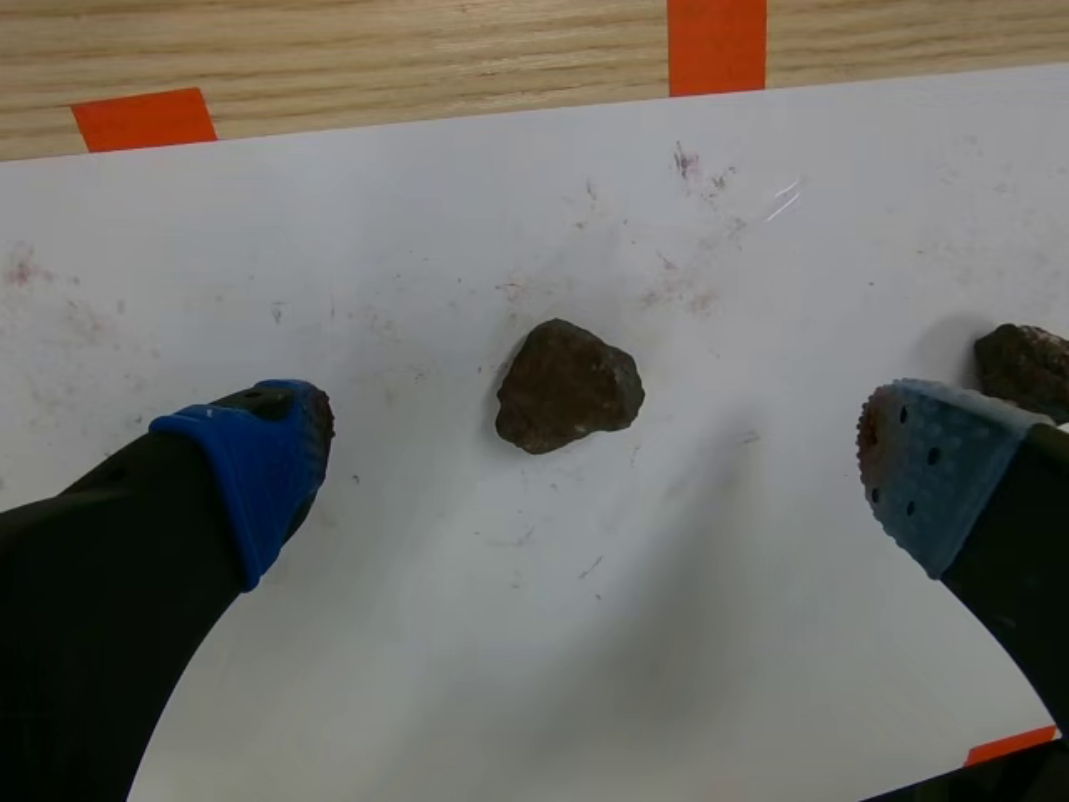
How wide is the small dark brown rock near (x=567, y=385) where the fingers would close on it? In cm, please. 2.6 centimetres
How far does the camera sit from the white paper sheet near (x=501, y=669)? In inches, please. 6.3 inches
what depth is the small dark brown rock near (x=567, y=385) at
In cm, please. 12.2 centimetres
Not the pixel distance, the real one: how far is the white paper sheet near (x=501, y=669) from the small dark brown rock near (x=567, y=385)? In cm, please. 7.8 centimetres
